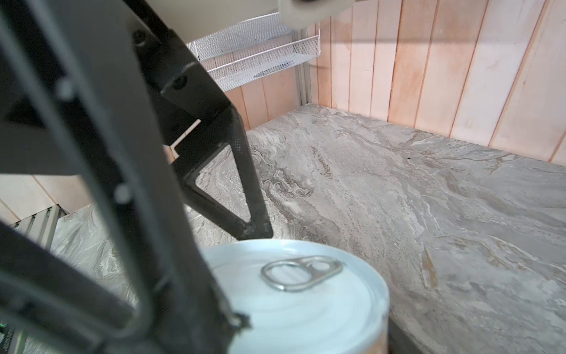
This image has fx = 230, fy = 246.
- How far does the point at <542, 197> lie from the point of view of this shot?
[A] 326mm
[B] 483mm
- A
- Who's farther from the camera here, the point at <423, 243> or the point at <528, 174>?
[A] the point at <528, 174>
[B] the point at <423, 243>
- A
- Give me the depth of the point at <388, 174>.
[A] 575mm
[B] 289mm
[C] 408mm
- C
- Estimate how far from the lens the point at <302, 67> is.
[A] 737mm
[B] 446mm
- A
